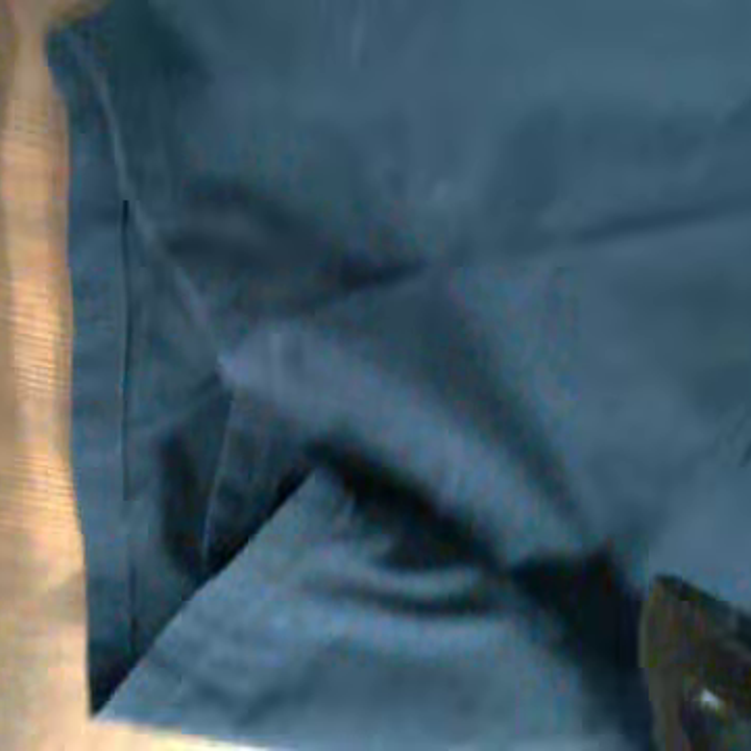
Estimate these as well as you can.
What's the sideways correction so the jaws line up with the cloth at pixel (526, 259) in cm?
6.4 centimeters to the right
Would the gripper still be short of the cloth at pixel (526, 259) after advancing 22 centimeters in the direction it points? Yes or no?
no
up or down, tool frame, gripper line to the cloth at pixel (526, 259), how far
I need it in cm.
1.4 centimeters up
